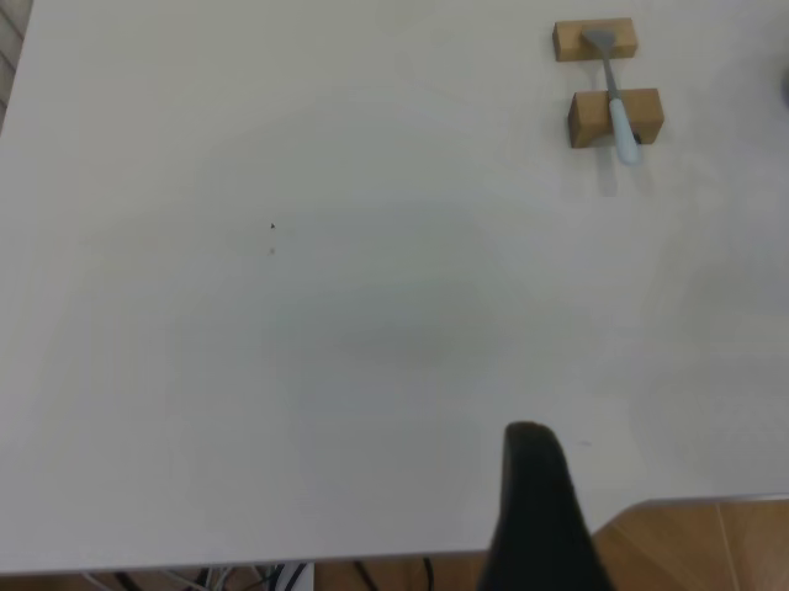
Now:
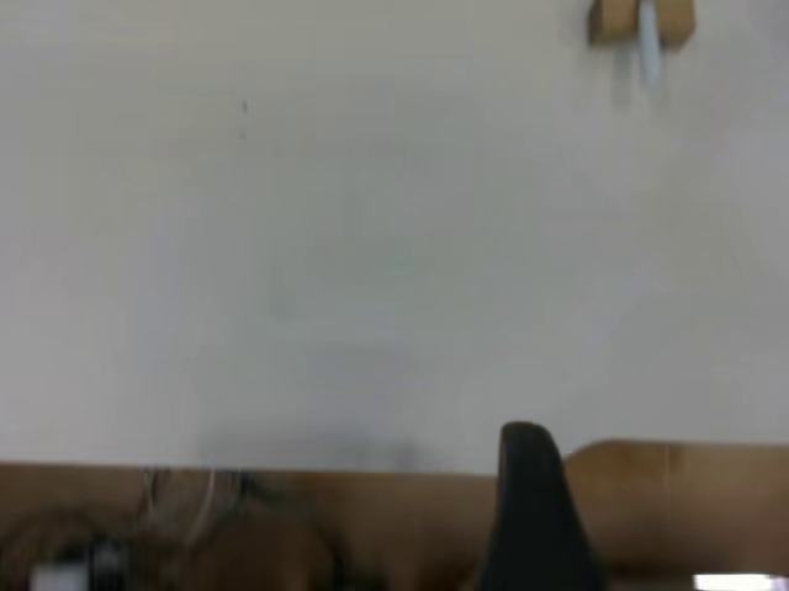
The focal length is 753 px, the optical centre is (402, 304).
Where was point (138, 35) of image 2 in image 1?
[180, 182]
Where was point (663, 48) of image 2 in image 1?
[638, 142]
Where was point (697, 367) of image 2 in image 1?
[727, 413]
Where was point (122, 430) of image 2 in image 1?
[170, 528]
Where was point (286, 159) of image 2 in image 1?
[312, 266]
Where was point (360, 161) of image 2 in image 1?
[379, 261]
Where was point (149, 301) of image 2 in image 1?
[193, 402]
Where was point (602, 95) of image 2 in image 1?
[589, 184]
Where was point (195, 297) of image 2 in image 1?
[235, 395]
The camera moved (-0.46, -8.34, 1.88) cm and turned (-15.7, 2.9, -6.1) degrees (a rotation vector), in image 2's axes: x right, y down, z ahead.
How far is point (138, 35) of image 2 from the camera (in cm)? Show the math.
In image 1: (180, 182)
Lens distortion: small
Without the rotation = (180, 182) rotated by (15.7, -2.9, 6.1) degrees = (142, -78)
Disparity in y = -78 − 35 = -113 px
Pixels from centre = -78 − 304 = -382 px
Depth = (focal length × move down − pixels from centre × move ahead) / disparity = (753 × (-8.34) − (-382) × 1.88) / (-113) = (-6280.02 − (-718.16)) / (-113) = -5561.86 / (-113) = 49.2 cm
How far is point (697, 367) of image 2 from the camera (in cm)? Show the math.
In image 1: (727, 413)
Lens distortion: small
Without the rotation = (727, 413) rotated by (15.7, -2.9, 6.1) degrees = (678, 237)
Disparity in y = 237 − 367 = -130 px
Pixels from centre = 237 − 304 = -67 px
Depth = (focal length × move down − pixels from centre × move ahead) / disparity = (753 × (-8.34) − (-67) × 1.88) / (-130) = (-6280.02 − (-125.96)) / (-130) = -6154.06 / (-130) = 47.3 cm
